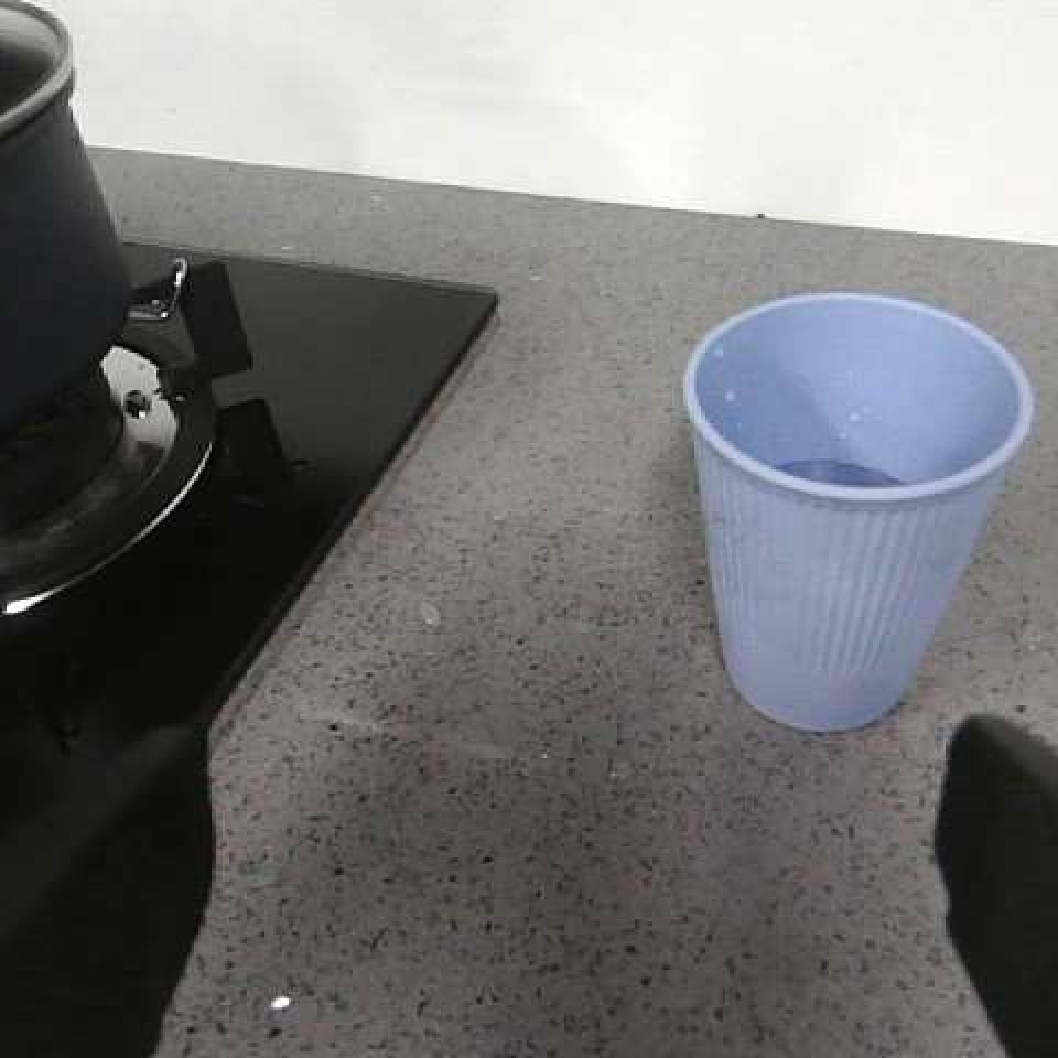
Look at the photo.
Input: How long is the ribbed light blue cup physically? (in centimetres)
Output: ~11.6 cm
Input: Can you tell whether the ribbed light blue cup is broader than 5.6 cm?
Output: yep
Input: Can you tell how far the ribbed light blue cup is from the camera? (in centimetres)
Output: ~30.7 cm
